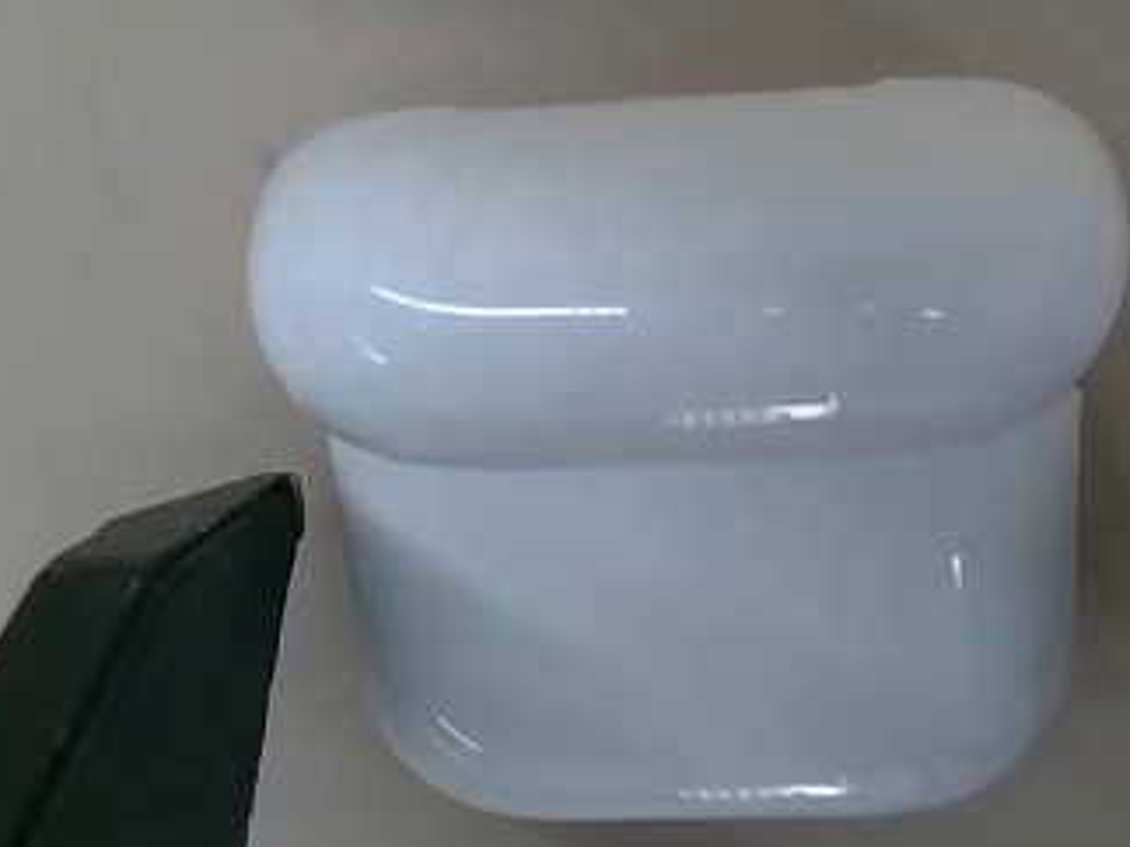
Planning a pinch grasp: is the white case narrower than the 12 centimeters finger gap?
Yes.
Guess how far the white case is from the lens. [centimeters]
8.2 centimeters.
